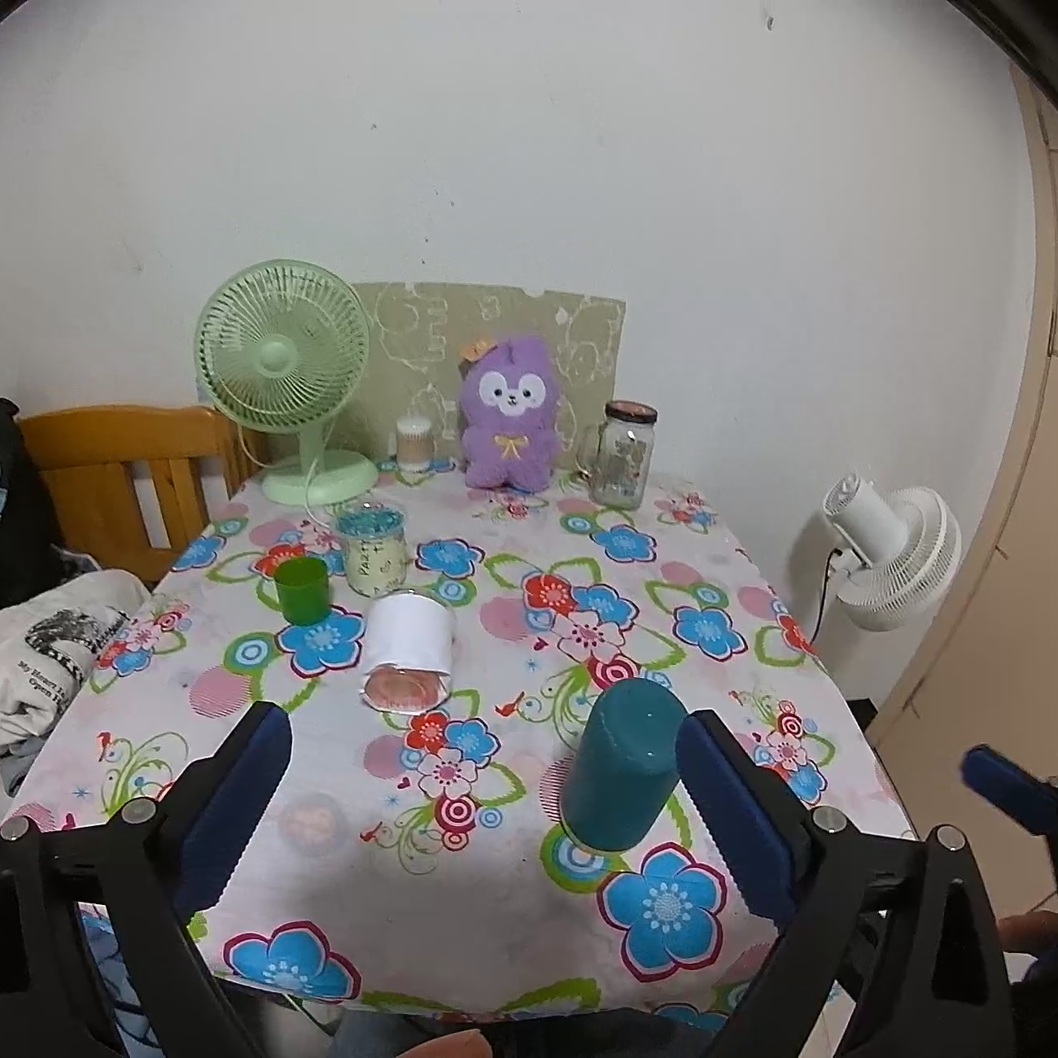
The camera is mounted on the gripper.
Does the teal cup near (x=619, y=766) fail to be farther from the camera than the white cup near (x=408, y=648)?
yes
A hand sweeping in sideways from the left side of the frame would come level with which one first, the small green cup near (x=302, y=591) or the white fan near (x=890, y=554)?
the small green cup
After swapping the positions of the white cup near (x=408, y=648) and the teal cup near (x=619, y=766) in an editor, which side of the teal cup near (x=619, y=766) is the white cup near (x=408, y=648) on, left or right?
right
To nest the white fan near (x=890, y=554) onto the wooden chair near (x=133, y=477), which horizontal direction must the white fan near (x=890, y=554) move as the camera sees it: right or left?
left
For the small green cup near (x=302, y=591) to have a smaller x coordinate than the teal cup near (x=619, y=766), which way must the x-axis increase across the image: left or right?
right
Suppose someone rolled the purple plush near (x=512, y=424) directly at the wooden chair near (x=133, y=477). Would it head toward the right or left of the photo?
left
